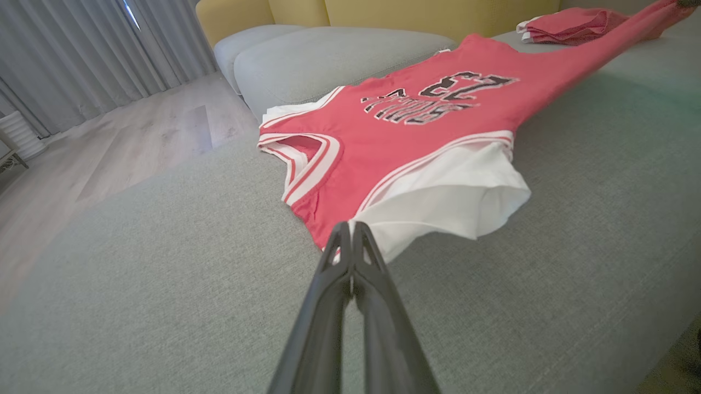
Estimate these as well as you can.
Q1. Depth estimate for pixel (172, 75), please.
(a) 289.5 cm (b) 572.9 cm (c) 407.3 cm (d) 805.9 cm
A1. (a) 289.5 cm

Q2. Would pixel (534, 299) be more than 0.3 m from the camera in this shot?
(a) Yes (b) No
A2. (b) No

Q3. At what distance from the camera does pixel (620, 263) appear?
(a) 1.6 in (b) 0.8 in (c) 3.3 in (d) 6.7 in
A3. (d) 6.7 in

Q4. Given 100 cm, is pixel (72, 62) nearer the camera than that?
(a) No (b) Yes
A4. (a) No

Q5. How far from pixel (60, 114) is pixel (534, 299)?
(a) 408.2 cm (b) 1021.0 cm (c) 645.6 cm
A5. (a) 408.2 cm

